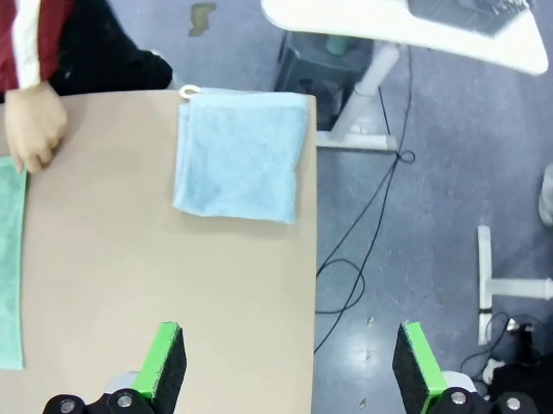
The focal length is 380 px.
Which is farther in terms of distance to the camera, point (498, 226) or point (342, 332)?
point (498, 226)

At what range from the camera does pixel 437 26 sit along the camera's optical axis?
23.92 inches

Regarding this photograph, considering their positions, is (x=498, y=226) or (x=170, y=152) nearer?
(x=170, y=152)

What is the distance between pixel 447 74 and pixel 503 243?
818 mm

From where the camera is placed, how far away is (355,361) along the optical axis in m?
1.343

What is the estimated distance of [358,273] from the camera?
1400 millimetres

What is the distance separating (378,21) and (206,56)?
3.553 feet

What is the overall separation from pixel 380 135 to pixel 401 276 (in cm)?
58.0

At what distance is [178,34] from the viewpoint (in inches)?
60.20

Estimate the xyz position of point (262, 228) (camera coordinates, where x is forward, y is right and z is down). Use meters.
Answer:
(0.518, -0.019, 0.030)

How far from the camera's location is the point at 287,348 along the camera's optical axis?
491mm

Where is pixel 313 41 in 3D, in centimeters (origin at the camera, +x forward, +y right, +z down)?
(109.6, 11.3, -51.6)

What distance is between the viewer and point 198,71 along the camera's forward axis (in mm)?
1501

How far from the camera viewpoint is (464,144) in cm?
152.5

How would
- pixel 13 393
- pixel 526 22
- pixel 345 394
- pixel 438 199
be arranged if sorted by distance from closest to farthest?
pixel 13 393 < pixel 526 22 < pixel 345 394 < pixel 438 199

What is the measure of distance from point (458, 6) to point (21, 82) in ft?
2.284

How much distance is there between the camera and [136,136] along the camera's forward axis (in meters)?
0.529

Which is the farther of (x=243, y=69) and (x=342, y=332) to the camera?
(x=243, y=69)

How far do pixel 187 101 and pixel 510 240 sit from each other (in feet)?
5.025

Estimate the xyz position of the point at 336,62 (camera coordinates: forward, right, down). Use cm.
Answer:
(109.1, 18.2, -44.5)

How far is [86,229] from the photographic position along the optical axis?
500 mm

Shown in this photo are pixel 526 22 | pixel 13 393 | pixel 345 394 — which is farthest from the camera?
pixel 345 394

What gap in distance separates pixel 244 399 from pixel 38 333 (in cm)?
32.6
